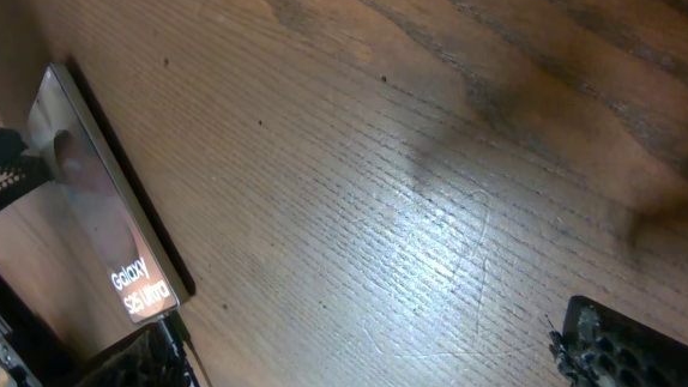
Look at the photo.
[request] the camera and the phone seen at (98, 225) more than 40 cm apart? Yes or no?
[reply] No.
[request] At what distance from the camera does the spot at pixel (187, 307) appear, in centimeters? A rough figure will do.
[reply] 24
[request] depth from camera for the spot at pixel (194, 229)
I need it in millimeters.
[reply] 216
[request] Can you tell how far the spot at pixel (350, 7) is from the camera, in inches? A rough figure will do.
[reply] 5
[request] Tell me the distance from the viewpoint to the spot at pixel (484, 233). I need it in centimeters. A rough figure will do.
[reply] 13
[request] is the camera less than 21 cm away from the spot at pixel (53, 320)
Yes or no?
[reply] No.
